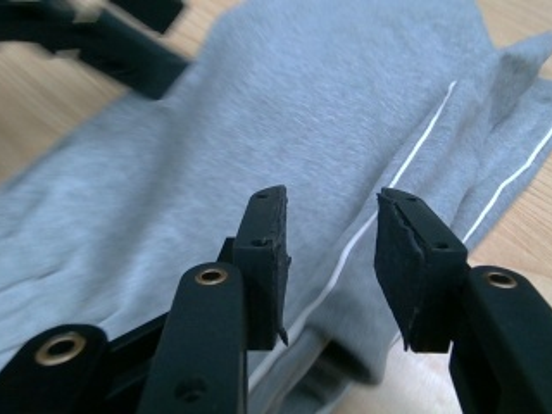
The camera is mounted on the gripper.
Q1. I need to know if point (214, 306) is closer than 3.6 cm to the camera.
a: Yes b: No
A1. b

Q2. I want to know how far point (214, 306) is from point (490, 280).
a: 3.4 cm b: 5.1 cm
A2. b

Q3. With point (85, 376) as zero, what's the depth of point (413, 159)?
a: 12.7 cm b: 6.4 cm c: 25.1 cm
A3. a

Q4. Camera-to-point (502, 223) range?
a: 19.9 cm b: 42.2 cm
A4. a

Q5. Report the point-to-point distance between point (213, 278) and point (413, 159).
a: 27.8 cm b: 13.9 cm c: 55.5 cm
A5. b

